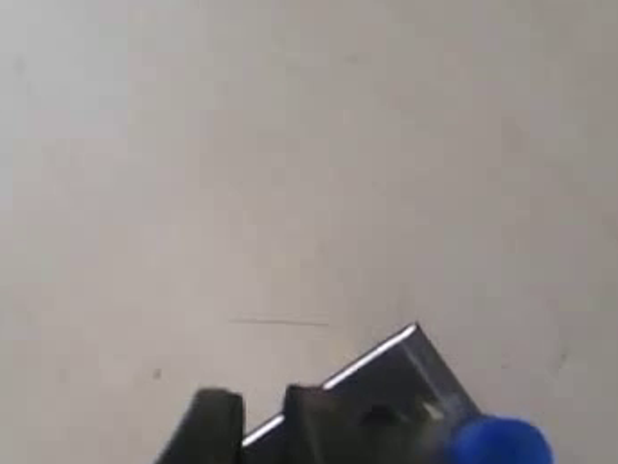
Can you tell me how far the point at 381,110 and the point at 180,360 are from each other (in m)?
0.095

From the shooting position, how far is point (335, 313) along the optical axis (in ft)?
0.820

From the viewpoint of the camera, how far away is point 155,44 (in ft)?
0.876

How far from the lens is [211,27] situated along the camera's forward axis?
0.269m

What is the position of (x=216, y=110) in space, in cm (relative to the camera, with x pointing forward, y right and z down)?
(26.3, -2.8, -3.6)

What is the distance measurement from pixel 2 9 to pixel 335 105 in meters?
0.106

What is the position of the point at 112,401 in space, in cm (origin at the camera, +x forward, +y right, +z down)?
(24.0, -5.4, 4.6)

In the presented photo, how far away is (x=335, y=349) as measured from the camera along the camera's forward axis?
0.813ft

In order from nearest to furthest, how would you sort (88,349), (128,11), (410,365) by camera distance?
(410,365) < (88,349) < (128,11)

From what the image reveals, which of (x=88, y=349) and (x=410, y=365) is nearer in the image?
(x=410, y=365)

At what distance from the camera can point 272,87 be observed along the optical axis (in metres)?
0.266

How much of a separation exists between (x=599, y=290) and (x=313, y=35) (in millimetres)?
112

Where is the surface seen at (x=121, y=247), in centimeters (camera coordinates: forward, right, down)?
(25.1, -5.4, 0.4)

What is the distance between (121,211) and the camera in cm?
25.4

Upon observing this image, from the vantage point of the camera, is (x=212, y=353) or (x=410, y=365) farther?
(x=212, y=353)

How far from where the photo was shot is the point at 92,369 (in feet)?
0.795

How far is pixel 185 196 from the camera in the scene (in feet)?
0.840

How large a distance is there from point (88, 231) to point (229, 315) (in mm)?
47

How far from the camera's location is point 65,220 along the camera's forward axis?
0.252m

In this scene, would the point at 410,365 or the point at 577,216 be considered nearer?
the point at 410,365

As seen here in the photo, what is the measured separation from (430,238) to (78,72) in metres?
0.116

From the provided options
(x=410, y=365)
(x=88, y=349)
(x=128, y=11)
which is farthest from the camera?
(x=128, y=11)

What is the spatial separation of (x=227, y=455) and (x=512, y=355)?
0.549ft
